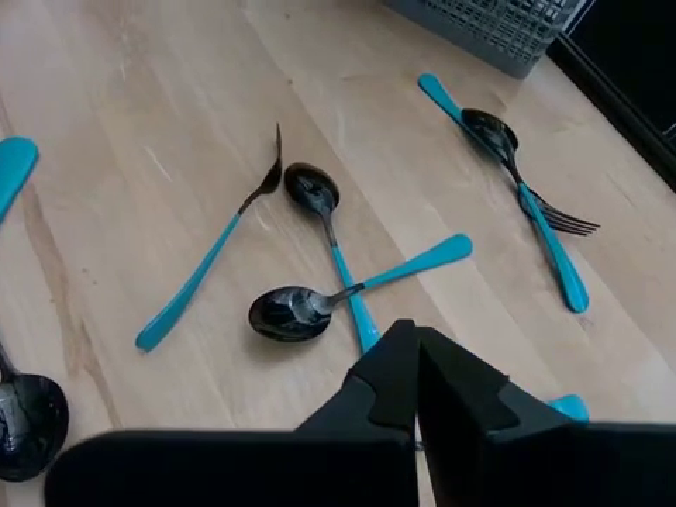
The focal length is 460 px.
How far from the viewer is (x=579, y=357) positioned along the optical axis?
29.7 cm

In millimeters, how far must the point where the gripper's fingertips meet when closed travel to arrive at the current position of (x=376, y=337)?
166

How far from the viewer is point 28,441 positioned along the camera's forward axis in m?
0.20

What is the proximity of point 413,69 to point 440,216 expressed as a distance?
16.1 centimetres

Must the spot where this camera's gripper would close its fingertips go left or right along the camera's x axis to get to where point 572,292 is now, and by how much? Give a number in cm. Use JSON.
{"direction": "right", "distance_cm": 15.0}

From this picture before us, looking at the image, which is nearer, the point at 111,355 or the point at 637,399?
the point at 111,355

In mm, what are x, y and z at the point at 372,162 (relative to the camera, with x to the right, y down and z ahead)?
(27, -69, 345)

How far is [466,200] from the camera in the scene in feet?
1.14

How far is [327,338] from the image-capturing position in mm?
268

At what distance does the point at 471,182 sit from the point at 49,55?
1.035 ft

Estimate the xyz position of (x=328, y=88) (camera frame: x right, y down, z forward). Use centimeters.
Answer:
(-0.7, -13.5, 37.6)

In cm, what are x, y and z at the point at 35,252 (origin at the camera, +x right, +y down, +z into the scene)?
(-16.3, 0.0, 26.0)

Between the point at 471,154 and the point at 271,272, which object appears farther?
the point at 471,154

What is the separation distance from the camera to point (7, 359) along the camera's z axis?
22.9 cm

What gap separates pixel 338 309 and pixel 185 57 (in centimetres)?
23.2

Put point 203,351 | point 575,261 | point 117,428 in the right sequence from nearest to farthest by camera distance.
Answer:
point 117,428, point 203,351, point 575,261

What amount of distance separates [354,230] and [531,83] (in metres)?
0.28

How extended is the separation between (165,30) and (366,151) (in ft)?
0.61

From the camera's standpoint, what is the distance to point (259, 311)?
24.1cm

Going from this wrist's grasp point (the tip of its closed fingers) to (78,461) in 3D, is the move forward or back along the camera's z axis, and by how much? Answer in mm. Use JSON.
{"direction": "back", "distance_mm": 70}

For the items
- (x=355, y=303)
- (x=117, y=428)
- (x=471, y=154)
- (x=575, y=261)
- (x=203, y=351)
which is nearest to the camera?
(x=117, y=428)

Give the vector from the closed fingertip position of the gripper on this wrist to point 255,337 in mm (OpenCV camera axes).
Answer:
(-65, 28, 153)

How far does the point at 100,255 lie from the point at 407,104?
0.26 metres

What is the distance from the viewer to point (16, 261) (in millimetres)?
255

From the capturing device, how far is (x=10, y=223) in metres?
0.27

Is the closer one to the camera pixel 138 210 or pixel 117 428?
pixel 117 428

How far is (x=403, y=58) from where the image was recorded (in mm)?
418
